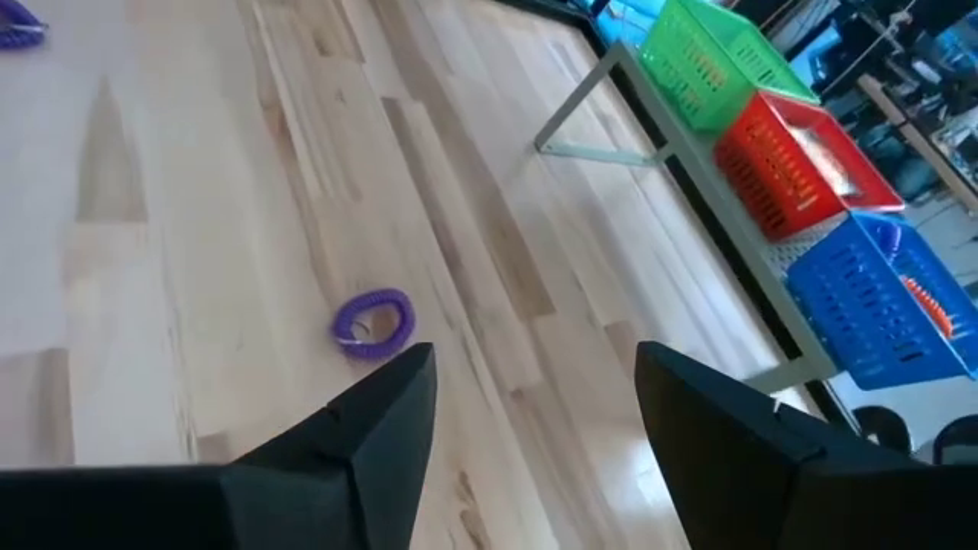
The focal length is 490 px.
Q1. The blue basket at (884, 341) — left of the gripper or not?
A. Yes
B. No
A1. B.

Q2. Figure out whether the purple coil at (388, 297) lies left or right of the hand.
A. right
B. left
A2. B.

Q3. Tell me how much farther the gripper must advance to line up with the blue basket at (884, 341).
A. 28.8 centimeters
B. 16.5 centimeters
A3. B.

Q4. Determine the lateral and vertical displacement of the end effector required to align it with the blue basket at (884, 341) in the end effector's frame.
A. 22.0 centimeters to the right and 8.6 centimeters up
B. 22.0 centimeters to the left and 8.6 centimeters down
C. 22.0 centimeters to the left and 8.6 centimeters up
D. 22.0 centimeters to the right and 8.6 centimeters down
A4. D.

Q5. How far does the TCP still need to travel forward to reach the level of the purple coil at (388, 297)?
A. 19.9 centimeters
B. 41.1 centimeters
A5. A.

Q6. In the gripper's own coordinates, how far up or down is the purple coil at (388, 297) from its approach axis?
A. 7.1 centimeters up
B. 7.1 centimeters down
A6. B.

